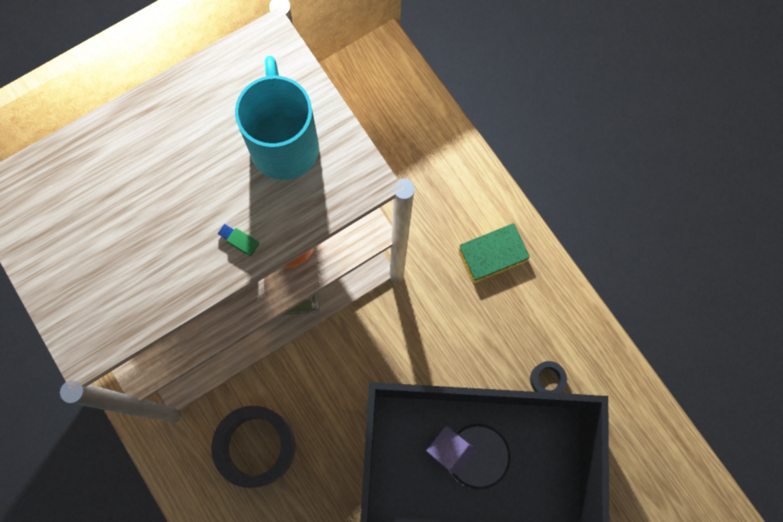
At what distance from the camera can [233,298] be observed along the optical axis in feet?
3.159

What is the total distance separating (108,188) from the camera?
0.799 meters

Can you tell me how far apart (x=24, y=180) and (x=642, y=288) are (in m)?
1.499

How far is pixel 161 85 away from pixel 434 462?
608 mm

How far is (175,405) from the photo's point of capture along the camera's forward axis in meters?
1.114

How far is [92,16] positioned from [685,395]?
173.9 cm

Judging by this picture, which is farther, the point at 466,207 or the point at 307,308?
the point at 466,207

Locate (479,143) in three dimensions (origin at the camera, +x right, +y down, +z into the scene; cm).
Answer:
(13.3, -17.7, 122.7)

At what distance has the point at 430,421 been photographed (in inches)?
44.25

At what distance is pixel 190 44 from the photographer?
3.326ft

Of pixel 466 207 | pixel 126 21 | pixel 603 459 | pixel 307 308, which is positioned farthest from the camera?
pixel 466 207

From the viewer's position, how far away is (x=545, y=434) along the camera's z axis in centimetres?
112.2

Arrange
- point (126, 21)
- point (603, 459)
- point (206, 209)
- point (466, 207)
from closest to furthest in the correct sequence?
point (206, 209), point (126, 21), point (603, 459), point (466, 207)

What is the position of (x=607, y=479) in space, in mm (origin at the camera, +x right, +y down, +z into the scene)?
(263, 267, 995)

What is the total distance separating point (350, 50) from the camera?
126.1 centimetres

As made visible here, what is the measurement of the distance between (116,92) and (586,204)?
1280mm

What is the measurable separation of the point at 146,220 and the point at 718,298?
153.9 centimetres

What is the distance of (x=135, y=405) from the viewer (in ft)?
3.001

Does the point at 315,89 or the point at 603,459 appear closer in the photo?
the point at 315,89

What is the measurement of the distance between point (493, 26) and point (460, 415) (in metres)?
1.288

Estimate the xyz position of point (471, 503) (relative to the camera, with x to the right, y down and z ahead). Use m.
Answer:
(0.108, 0.327, 1.098)

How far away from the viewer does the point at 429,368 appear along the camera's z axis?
3.755 ft
